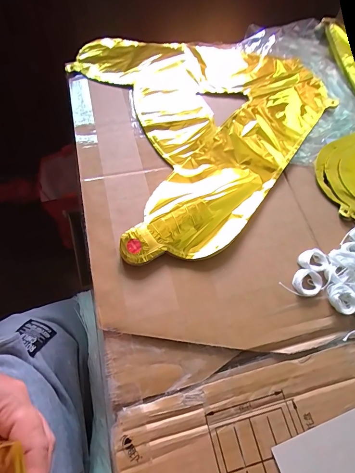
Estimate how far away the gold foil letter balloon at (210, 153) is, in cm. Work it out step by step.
Opposite edges: (66, 71), (313, 72)
Real size: about 35.2 cm
Size in the image = sqrt((313 - 66)^2 + (72 - 71)^2) = 247 px
Focal length: about 300 px
Depth = focal length * real size / size in the image = 300 * 35.2 / 247 = 42.8 cm
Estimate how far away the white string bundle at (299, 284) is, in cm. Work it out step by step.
Opposite edges: (278, 283), (323, 283)
Real size: about 4.6 cm
Size in the image = 323 - 278 = 45 px
Depth = focal length * real size / size in the image = 300 * 4.6 / 45 = 30.7 cm
